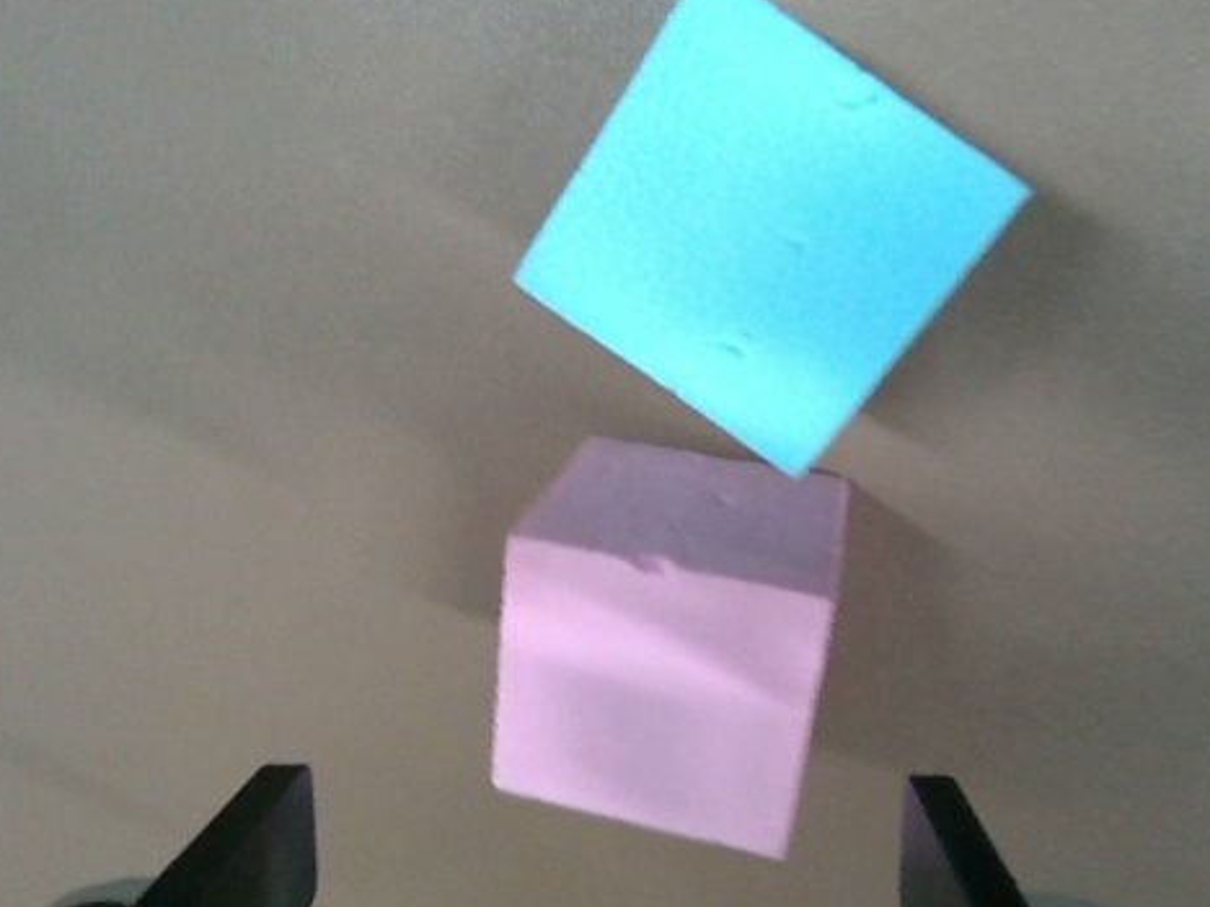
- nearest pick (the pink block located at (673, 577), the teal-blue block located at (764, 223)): the teal-blue block
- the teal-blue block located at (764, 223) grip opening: 5.9 cm
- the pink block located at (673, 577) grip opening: 6.2 cm
